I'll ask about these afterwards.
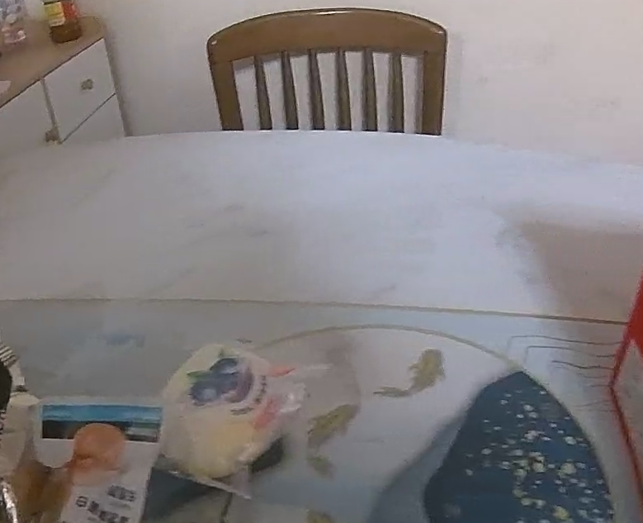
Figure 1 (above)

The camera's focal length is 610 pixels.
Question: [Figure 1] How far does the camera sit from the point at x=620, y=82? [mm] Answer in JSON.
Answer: {"value_mm": 1176}

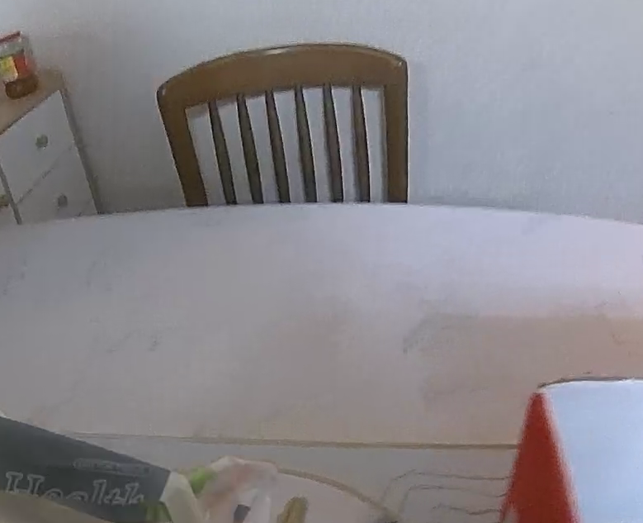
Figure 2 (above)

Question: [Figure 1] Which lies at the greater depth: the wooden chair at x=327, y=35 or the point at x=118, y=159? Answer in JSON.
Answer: {"value": "wooden chair at x=327, y=35"}

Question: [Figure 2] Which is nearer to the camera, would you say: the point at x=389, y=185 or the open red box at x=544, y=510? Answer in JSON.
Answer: {"value": "open red box at x=544, y=510"}

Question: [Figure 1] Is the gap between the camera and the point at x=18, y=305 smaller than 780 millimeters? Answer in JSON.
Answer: {"value": true}

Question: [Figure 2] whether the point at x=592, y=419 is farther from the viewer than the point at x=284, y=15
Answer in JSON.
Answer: {"value": false}

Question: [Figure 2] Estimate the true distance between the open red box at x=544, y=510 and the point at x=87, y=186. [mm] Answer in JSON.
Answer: {"value_mm": 1266}

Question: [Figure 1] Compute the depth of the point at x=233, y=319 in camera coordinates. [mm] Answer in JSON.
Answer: {"value_mm": 398}

